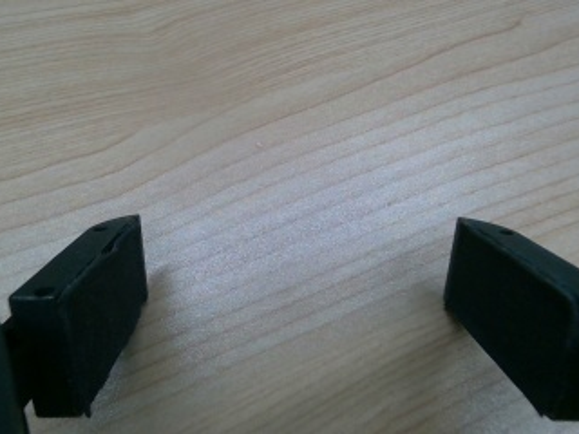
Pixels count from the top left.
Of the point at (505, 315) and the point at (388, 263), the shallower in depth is the point at (505, 315).
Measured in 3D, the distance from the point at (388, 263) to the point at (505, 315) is 3.7 cm.
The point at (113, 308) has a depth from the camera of 7.2 cm.
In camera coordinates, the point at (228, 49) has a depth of 14.7 cm.
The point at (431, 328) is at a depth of 10.2 cm.
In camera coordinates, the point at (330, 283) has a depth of 10.5 cm.
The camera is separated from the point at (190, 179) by 11.8 cm.
